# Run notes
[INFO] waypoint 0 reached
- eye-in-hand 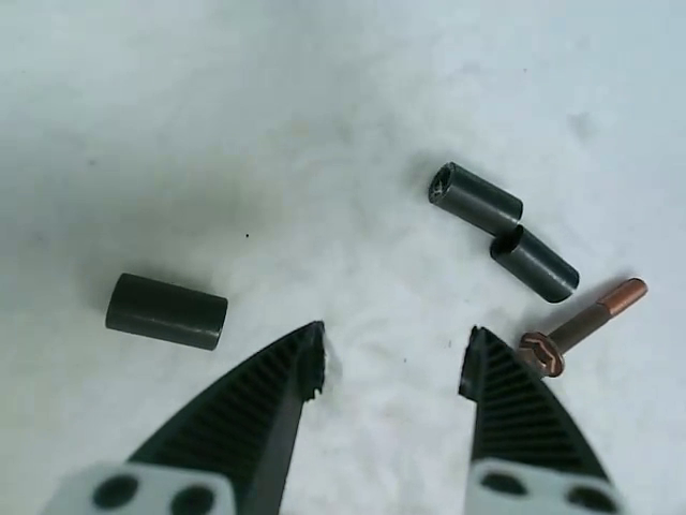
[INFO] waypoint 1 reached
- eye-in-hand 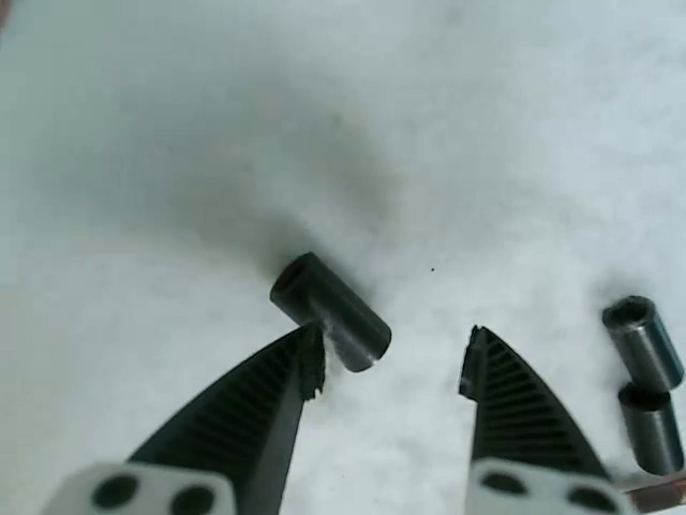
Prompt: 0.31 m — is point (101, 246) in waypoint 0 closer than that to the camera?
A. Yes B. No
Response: A

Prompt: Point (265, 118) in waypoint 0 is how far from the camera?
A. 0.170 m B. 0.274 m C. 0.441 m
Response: A

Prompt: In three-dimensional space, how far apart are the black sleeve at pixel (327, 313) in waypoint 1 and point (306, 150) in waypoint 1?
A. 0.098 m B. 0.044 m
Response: B

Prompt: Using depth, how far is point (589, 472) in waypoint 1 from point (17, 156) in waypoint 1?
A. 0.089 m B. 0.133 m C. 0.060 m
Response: B

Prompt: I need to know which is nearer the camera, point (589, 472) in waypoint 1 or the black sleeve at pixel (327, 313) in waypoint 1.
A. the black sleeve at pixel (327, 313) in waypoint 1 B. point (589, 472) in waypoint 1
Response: B

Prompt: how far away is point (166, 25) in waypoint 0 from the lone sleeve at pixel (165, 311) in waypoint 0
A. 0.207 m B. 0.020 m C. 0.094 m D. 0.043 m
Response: C

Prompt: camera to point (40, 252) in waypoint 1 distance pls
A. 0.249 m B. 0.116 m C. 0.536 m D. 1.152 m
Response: B

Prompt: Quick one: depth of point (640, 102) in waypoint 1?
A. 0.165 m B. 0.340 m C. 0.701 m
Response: A

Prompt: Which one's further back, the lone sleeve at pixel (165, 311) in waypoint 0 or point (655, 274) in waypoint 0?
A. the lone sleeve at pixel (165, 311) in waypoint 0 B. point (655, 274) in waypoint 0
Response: B

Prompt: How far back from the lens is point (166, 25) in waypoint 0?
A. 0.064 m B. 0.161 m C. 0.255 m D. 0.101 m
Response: B

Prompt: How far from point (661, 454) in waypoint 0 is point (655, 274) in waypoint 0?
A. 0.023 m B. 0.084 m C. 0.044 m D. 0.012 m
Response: B

